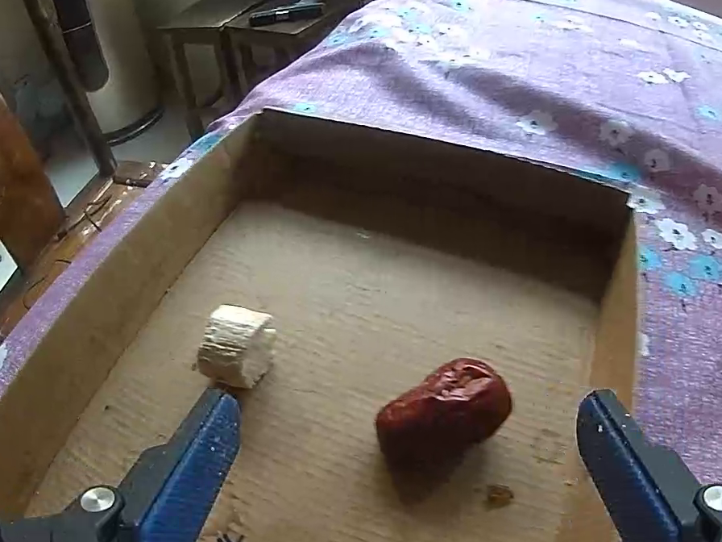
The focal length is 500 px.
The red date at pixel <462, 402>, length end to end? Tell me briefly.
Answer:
I'd guess 4.7 cm.
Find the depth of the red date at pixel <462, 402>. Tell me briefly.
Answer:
15.8 cm from the camera.
